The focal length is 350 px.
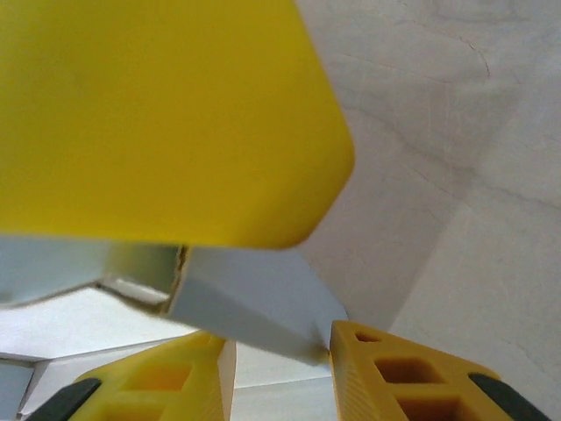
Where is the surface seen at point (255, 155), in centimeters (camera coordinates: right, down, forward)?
(-0.2, -0.5, 3.3)

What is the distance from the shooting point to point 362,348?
73 millimetres

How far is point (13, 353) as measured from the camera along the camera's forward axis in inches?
8.02

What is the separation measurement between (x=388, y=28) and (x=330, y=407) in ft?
0.90

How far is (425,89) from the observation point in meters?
0.22

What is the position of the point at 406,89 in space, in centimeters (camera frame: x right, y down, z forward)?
(8.7, -8.1, 22.9)

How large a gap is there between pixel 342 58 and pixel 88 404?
0.28 meters

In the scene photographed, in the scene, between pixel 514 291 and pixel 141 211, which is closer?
pixel 141 211

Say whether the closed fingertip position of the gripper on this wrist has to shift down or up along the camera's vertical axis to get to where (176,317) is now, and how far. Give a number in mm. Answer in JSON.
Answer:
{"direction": "up", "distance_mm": 19}

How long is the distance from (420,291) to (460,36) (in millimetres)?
191

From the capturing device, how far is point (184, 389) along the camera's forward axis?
0.06m

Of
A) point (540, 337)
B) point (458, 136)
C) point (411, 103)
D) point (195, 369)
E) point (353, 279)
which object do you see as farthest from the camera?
point (411, 103)

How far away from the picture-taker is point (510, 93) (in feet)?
0.64

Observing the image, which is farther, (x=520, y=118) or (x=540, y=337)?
(x=520, y=118)

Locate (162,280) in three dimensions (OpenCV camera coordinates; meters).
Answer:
(-0.016, 0.010, 0.048)

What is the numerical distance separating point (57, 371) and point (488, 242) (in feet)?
0.81

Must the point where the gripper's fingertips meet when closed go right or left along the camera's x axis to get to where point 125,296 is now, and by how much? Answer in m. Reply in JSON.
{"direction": "left", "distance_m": 0.022}

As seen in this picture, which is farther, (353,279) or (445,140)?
(445,140)

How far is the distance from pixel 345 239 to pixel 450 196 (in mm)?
57

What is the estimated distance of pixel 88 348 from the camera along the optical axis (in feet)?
0.65

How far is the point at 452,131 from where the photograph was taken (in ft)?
0.64

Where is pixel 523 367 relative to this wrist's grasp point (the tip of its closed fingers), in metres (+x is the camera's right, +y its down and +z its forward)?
(0.089, 0.022, 0.032)

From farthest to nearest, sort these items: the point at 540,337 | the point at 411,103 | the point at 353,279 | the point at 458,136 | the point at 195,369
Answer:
the point at 411,103
the point at 458,136
the point at 353,279
the point at 540,337
the point at 195,369

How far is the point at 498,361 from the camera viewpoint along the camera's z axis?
12.9cm

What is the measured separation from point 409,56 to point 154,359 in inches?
10.11

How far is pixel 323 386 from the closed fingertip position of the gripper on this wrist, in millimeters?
69

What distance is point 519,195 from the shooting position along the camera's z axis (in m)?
0.16
